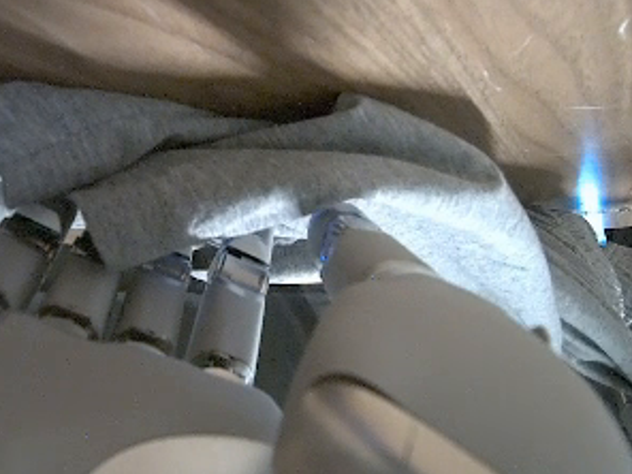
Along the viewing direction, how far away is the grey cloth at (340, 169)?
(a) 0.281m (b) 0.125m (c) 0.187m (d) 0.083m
b

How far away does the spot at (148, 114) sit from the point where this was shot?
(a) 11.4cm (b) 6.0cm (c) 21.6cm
a

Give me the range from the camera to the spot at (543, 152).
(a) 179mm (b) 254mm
b

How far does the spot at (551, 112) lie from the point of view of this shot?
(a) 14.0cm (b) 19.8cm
b

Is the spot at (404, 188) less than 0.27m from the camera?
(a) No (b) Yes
b

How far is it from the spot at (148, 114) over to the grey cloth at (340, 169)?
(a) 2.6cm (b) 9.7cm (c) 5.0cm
c

